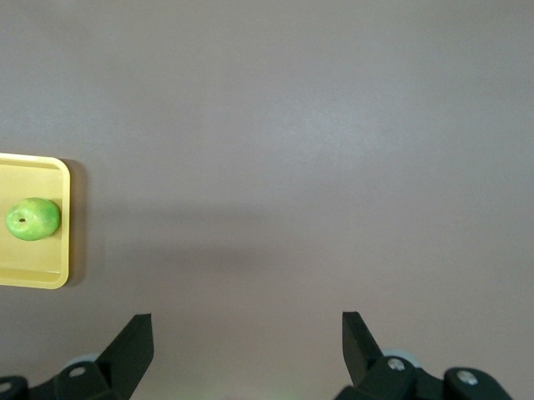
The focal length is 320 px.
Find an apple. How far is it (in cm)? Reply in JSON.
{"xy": [32, 218], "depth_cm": 58.2}
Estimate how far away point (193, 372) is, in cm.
68.7
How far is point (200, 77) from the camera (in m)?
0.613
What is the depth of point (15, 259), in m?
0.664
